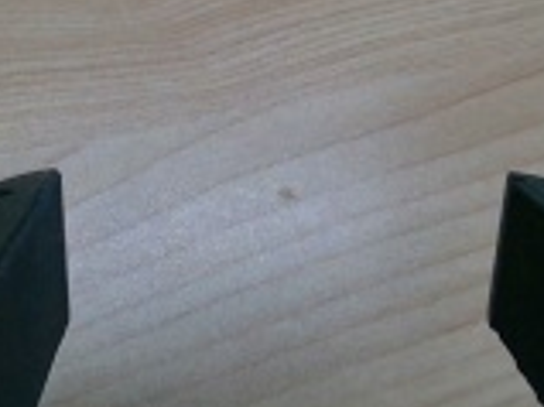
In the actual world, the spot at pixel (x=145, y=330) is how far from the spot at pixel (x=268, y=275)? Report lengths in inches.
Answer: 1.0 in
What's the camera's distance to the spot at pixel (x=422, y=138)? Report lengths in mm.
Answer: 160 mm
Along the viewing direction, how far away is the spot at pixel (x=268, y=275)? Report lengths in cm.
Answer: 13.9 cm
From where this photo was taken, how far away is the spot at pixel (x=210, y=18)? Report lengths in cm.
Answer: 16.3 cm
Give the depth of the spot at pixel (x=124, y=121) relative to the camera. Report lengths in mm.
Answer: 147 mm
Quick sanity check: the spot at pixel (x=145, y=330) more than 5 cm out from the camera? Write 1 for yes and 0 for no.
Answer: 1
